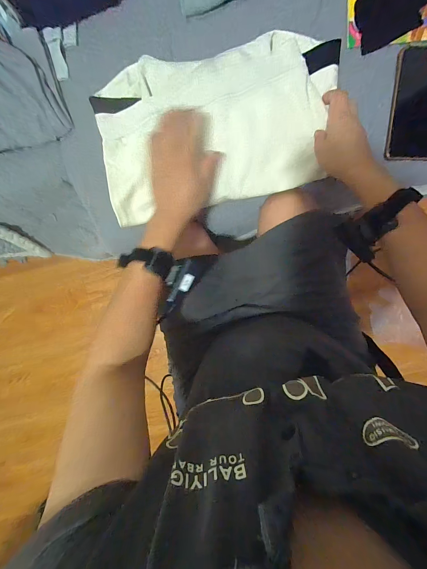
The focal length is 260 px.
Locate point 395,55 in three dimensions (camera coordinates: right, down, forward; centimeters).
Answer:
(28.8, -36.3, 40.9)

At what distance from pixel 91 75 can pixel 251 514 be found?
0.642 m

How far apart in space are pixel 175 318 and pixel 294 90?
0.426 meters

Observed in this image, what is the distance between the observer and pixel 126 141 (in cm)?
44.2

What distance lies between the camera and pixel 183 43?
440mm

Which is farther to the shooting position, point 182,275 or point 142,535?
point 182,275

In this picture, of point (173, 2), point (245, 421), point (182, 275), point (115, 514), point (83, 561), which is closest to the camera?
point (83, 561)

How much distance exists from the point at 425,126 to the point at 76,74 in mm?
610

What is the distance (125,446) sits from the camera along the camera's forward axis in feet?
0.927

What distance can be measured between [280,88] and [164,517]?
54.9 centimetres

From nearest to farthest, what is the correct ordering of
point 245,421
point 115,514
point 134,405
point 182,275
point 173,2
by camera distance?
point 115,514, point 245,421, point 134,405, point 182,275, point 173,2

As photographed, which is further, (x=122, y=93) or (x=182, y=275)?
(x=122, y=93)

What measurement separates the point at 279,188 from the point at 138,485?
1.429ft

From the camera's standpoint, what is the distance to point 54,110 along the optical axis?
1.517ft

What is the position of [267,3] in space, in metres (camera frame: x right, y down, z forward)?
(0.089, -0.461, 0.424)

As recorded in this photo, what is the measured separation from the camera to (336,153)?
1.225 feet

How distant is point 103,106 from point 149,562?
0.575 metres

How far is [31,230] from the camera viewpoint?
2.259ft

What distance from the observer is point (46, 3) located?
1.370 feet

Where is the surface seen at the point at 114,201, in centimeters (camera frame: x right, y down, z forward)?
(-16.6, -14.1, 43.6)

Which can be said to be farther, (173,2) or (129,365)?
(173,2)

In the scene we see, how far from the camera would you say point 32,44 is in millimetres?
435

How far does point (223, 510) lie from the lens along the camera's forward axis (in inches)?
6.86
